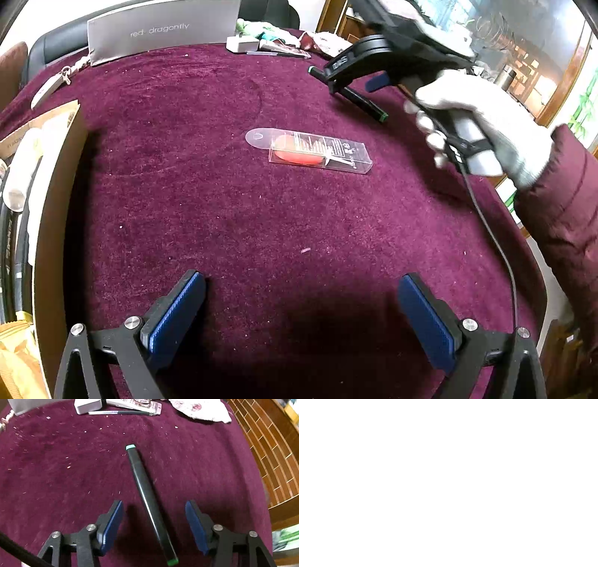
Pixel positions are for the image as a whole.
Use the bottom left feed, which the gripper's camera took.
Input: Looking at the picture, what's the actual width of the black marker seen at (148, 498)? Answer in cm.
Output: 1.3
Input: distance from the tube seen at (131, 402) to the pen seen at (121, 412)? Answer in cm.
Output: 2.8
Input: Who's farther from the camera here, the white charger seen at (87, 402) or the black marker seen at (148, 498)?
Output: white charger
